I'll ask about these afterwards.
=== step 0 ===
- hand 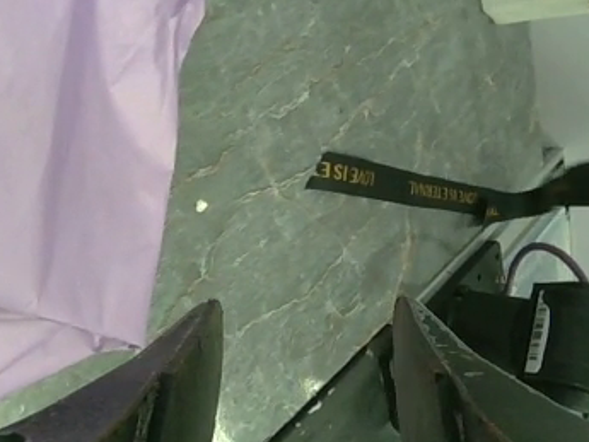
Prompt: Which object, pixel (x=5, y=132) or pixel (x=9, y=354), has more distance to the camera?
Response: Pixel (x=9, y=354).

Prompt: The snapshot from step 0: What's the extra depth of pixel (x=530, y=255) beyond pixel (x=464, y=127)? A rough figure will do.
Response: About 0.12 m.

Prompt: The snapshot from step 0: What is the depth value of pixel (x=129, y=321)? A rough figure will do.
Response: About 0.28 m.

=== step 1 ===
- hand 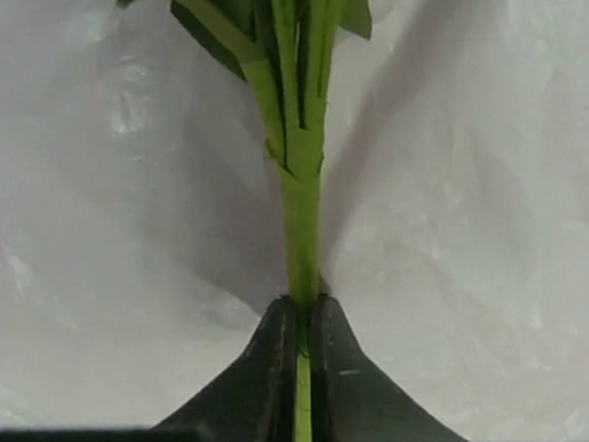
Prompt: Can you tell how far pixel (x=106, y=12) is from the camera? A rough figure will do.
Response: About 0.11 m.

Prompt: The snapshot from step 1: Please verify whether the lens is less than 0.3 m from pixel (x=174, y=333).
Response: Yes.

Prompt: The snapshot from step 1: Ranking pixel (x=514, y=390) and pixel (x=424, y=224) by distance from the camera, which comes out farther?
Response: Pixel (x=514, y=390).

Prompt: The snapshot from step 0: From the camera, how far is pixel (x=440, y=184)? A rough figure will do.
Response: About 0.53 m.

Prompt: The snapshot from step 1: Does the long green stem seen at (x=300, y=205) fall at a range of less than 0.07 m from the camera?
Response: No.

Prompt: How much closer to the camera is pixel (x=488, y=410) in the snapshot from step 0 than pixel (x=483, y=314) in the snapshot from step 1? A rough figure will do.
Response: 0.06 m.

